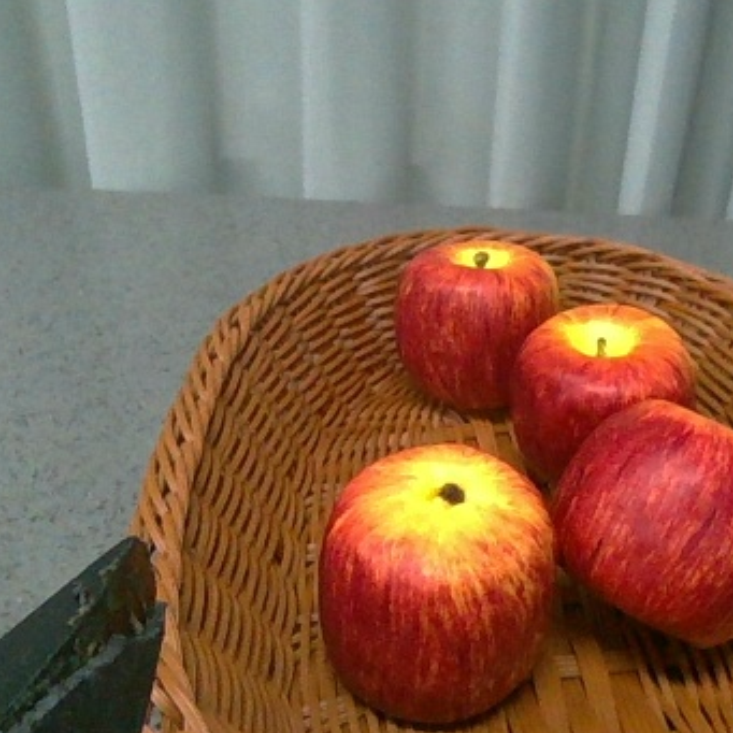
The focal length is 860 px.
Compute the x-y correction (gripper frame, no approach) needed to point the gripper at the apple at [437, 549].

0.6 cm left, 8.3 cm down

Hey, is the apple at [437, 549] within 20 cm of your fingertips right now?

yes

